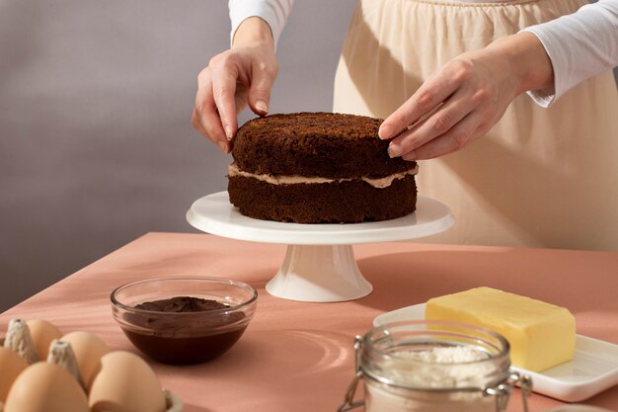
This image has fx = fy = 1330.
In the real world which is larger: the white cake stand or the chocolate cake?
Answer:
the white cake stand
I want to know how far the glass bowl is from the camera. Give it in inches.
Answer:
40.5 inches
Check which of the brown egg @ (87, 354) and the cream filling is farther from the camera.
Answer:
the cream filling
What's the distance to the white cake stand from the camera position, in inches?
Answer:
49.1 inches
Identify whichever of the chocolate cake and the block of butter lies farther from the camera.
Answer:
the chocolate cake
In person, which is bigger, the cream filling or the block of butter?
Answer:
the cream filling
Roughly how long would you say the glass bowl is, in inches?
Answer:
4.3 inches
